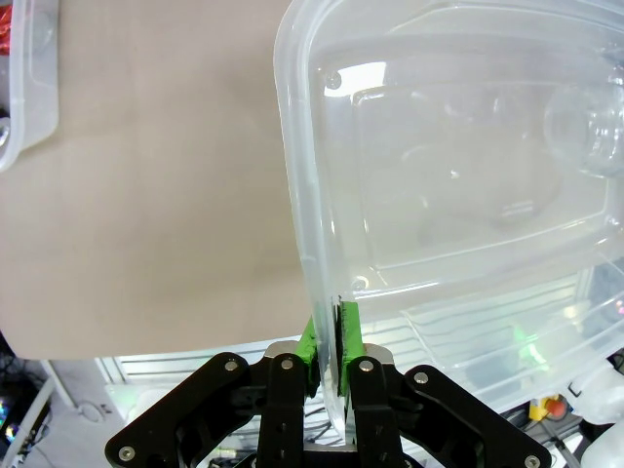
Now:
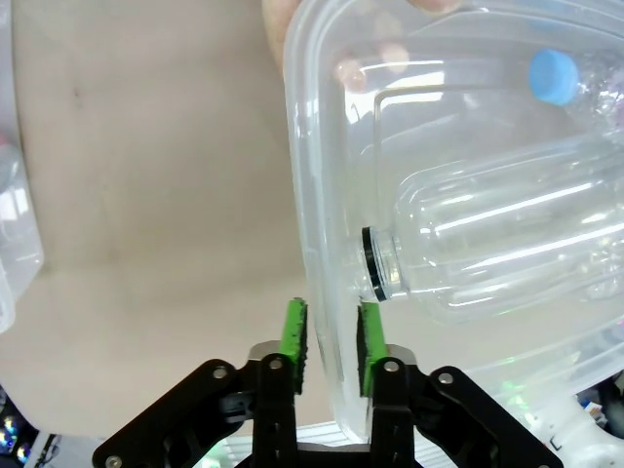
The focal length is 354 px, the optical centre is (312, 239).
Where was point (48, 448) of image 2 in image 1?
[38, 427]
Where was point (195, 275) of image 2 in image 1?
[211, 132]
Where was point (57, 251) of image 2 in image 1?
[72, 117]
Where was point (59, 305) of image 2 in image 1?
[64, 180]
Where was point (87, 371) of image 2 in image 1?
[81, 263]
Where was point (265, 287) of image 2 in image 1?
[281, 146]
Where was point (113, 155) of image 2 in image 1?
[147, 19]
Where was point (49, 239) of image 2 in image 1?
[66, 105]
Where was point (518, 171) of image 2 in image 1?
[514, 51]
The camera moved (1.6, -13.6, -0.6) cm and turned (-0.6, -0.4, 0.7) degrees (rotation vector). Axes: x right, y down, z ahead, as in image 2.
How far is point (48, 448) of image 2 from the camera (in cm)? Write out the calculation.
Same point in image 1: (38, 427)
Lens distortion: too large to triangulate
Depth ≈ 128.7 cm
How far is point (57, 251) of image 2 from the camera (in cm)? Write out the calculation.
Same point in image 1: (72, 117)
Lens distortion: too large to triangulate
Depth ≈ 29.3 cm
